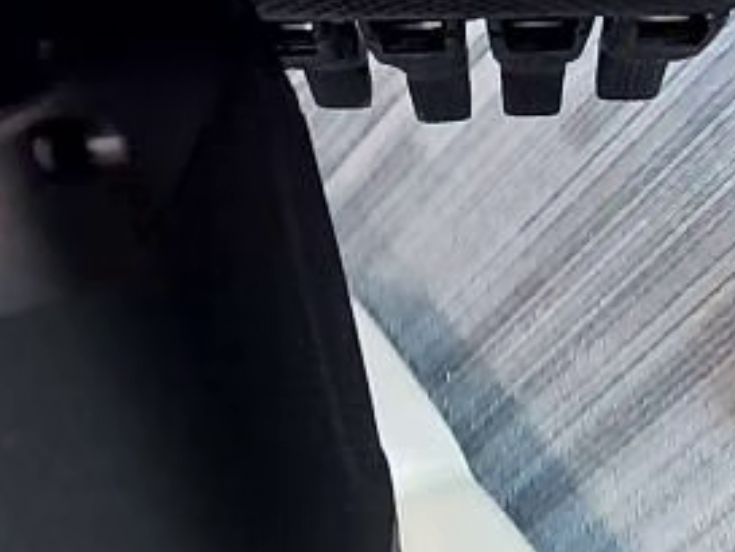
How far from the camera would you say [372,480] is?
0.250 ft

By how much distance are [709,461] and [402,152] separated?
1.170ft

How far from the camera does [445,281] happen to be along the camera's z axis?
69.1 centimetres

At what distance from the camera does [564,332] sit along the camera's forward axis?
0.635m

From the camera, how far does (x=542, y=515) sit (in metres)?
0.639

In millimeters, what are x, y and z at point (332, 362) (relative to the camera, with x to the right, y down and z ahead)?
(-3, 7, 68)

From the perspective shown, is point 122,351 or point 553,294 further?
point 553,294

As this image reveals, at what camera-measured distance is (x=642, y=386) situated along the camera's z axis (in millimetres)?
603

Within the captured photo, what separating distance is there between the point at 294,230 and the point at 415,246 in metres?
0.645

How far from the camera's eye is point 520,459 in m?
0.651

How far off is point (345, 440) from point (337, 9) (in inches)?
1.43

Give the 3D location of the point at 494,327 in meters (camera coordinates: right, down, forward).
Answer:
(0.106, 0.042, 0.666)

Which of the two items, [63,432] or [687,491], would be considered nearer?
[63,432]

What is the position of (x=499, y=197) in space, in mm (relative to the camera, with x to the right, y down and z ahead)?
(112, -65, 667)

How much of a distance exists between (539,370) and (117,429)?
615 millimetres

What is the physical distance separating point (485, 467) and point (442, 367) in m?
0.088

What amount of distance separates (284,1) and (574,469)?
613mm

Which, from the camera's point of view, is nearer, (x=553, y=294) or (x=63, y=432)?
(x=63, y=432)

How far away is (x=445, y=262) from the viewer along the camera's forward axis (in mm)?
691

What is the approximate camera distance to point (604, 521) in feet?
2.013

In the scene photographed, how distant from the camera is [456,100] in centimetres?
11.4
